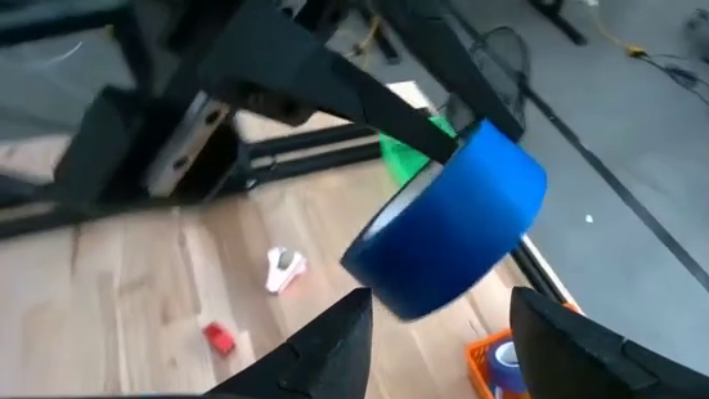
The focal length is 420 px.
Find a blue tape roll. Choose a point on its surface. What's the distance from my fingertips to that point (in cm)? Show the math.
Where the fingertips would meet: pixel (448, 303), depth: about 10.9 cm
Blue tape roll: pixel (456, 219), depth: about 9.6 cm
Ahead = object depth - fingertip depth = 9.6 - 10.9 = -1.3 cm
Right of the fingertips: about 0.1 cm
Down from the fingertips: about -2.2 cm
Distance = sqrt(ahead^2 + right^2 + down^2) = sqrt((-1.3)^2 + 0.1^2 + (-2.2)^2) = 2.6 cm
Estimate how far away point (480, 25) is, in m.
2.868
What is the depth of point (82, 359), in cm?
44.1
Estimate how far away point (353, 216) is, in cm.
60.6
